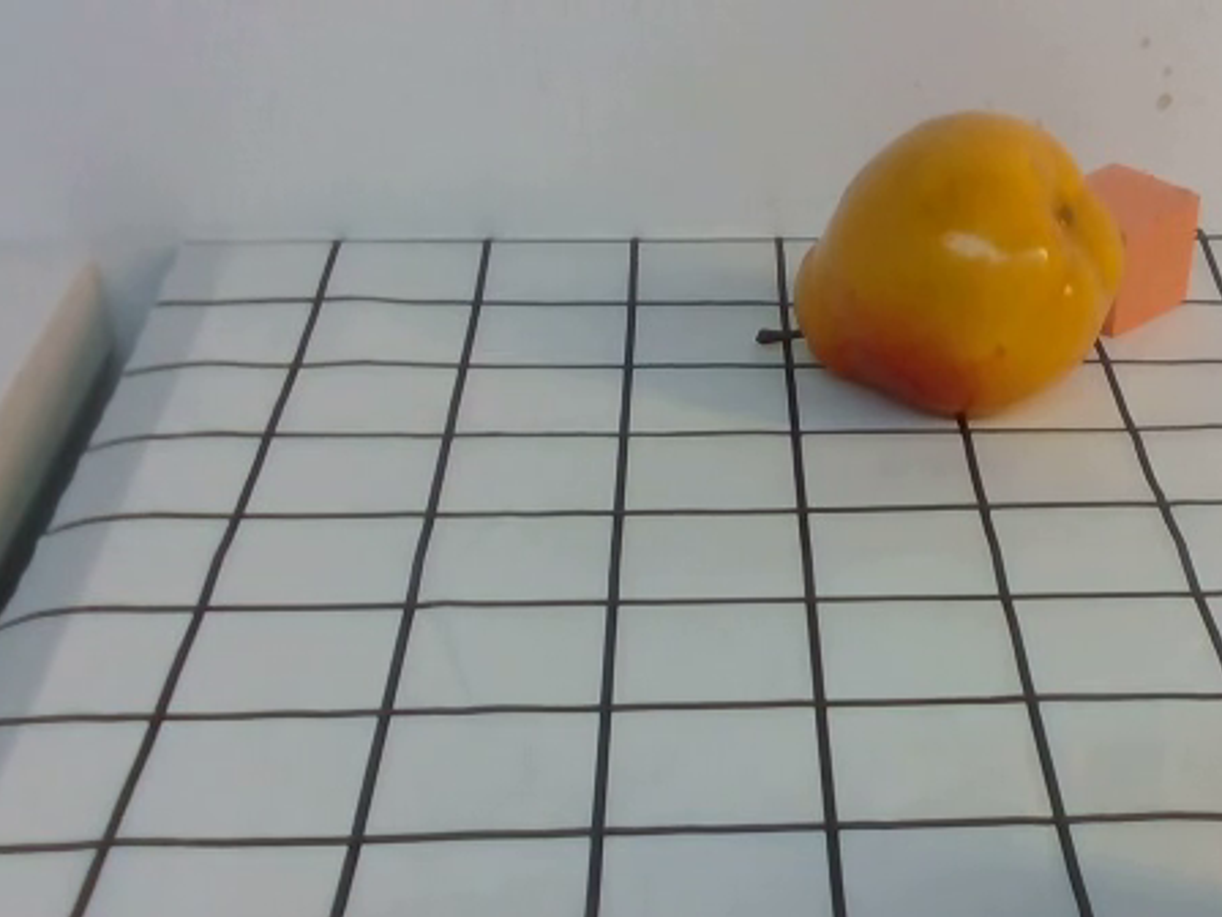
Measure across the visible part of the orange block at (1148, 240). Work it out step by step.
Real span ≈ 4.5 cm
Edges: (1142, 173), (1155, 317)
Span in pixels = √((1155 - 1142)² + (317 - 173)²) = 145 px
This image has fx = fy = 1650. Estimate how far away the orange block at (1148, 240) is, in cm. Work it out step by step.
Depth = focal length × real span / span in pixels = 1650 × 4.5 / 145 = 51.2 cm
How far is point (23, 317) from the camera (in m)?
0.516
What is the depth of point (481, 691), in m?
0.382
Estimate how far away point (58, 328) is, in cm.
52.1
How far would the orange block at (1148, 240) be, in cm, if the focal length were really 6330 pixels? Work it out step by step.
Depth = focal length × real span / span in pixels = 6330 × 4.5 / 145 = 196.4 cm
